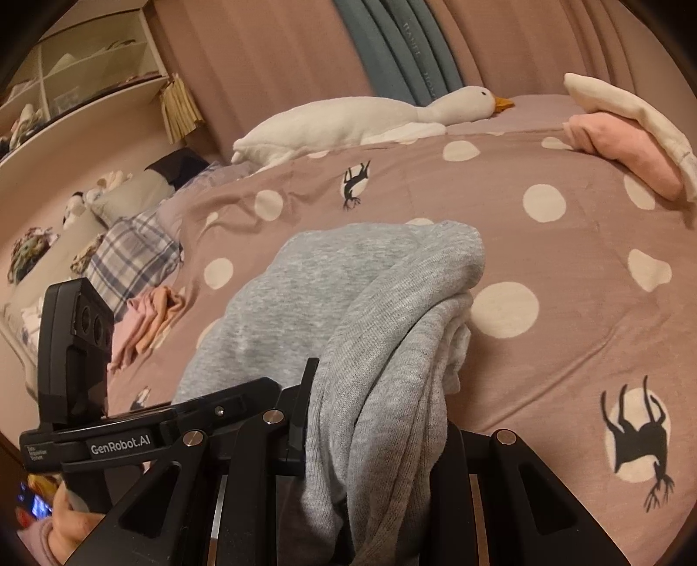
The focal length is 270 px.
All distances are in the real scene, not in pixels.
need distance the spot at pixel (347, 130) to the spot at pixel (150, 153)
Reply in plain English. The distance separating the spot at pixel (347, 130) and the spot at pixel (150, 153) is roughly 138.0 centimeters.
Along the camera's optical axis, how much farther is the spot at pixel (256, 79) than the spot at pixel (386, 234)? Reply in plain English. Relative to the spot at pixel (386, 234), the spot at pixel (256, 79) is further back by 80.4 centimeters.
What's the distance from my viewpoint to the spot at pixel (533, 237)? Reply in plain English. The distance between the lens and the spot at pixel (533, 237) is 26.4 centimeters.
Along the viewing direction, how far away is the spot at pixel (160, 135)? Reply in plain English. In this image, the depth of the spot at pixel (160, 135) is roughly 113.9 centimeters.
